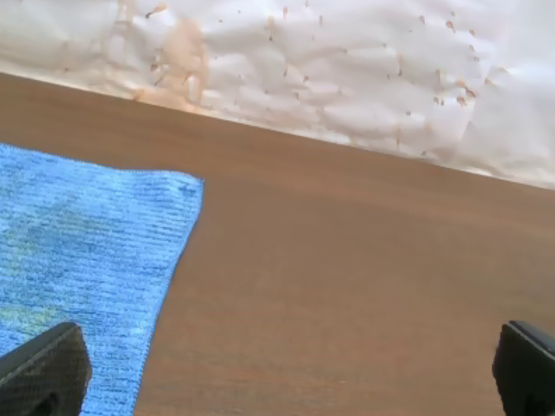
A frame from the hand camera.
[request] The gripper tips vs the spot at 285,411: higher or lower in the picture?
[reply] The gripper tips are higher in the picture.
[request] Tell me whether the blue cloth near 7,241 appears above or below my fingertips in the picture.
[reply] In the picture, the blue cloth near 7,241 is above the fingertips.
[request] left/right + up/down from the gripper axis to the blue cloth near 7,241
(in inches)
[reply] The gripper should go 8.4 inches left and 4.5 inches down.
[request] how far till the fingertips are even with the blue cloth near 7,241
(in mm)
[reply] 194 millimetres from the fingertips.
